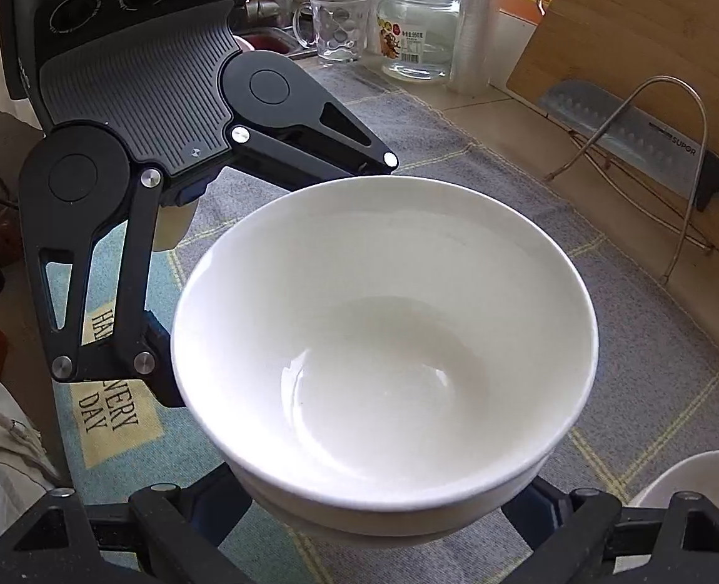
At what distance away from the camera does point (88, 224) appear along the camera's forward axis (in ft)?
0.424

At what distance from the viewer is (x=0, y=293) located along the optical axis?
4.428 ft

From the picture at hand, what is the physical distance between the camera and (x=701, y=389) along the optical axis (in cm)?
24.9

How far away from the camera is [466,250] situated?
0.140 metres

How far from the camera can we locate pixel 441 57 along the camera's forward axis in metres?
0.527

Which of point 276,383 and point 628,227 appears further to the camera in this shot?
point 628,227

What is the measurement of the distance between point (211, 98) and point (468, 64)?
0.442m

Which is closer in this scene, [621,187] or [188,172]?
[188,172]

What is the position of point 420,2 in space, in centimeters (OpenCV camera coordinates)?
(6.9, -35.4, 48.0)

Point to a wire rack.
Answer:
(681, 190)

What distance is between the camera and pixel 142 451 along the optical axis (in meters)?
0.223

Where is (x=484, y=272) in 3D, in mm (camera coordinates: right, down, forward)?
(37, -6, 137)

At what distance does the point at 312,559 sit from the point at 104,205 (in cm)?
17.1

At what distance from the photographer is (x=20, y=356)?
1164 mm

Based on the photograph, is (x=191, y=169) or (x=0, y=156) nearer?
(x=191, y=169)

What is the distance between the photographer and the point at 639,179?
1.087 feet

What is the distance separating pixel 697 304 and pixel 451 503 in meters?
0.346

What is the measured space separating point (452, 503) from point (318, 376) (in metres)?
0.071
